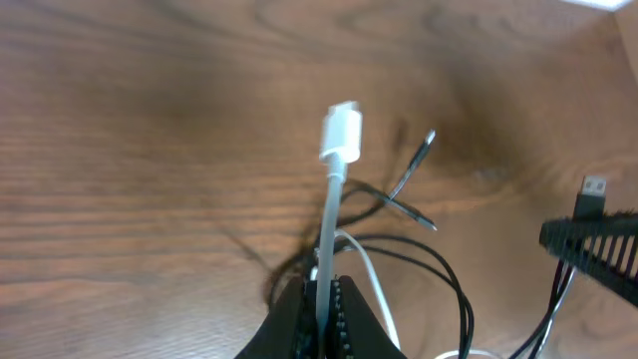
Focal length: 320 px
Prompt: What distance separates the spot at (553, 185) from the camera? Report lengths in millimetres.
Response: 484

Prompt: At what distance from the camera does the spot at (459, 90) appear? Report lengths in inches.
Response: 17.3

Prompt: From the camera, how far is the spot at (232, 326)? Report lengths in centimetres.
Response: 26.8

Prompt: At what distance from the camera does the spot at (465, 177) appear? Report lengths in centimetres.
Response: 41.1

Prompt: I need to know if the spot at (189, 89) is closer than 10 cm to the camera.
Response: No

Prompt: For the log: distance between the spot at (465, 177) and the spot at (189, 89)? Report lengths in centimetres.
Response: 33.4

